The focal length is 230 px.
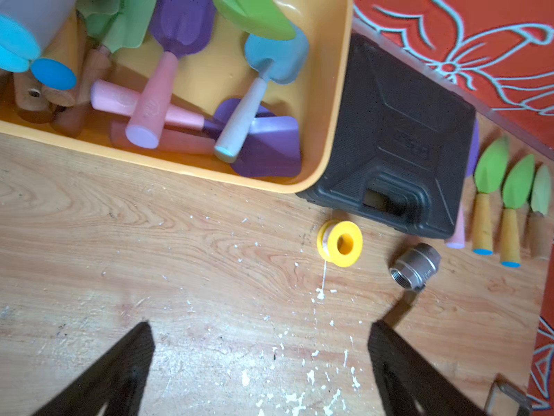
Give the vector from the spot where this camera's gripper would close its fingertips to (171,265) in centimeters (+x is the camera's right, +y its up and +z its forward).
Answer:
(-11.5, -1.4, 16.5)

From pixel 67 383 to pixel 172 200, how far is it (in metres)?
0.204

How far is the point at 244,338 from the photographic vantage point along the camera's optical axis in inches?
11.72

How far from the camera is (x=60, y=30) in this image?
15.4cm

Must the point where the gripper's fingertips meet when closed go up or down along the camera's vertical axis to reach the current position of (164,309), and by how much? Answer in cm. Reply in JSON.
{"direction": "down", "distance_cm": 6.1}

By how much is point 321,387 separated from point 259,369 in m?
0.103

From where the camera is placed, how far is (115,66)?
22.6cm

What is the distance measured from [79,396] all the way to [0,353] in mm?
272

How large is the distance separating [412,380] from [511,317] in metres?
0.627

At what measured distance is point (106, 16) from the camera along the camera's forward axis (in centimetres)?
21.2

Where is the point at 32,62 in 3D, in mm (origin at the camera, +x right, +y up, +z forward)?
(-169, 93, 144)

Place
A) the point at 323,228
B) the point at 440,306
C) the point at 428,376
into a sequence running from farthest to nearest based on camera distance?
the point at 440,306
the point at 323,228
the point at 428,376

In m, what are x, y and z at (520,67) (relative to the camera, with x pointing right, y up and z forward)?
(0.386, 0.210, 0.397)

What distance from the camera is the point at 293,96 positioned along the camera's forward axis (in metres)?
0.299

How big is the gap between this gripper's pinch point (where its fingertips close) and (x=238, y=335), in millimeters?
227

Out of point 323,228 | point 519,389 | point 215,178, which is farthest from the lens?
point 519,389

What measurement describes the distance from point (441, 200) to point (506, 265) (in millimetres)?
256

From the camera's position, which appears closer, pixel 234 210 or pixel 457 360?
pixel 234 210

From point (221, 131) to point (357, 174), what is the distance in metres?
0.164

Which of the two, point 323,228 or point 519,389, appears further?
point 519,389

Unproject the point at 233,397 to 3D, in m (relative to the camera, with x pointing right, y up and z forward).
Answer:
(-0.055, -0.222, 0.295)

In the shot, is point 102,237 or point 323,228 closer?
point 102,237

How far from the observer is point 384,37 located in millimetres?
389

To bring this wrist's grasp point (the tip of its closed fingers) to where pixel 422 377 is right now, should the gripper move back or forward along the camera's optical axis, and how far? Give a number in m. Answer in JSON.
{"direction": "back", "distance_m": 0.025}

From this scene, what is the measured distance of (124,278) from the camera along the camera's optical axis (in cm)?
24.3

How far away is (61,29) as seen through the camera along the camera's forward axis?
0.156 m

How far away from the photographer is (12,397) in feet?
0.691
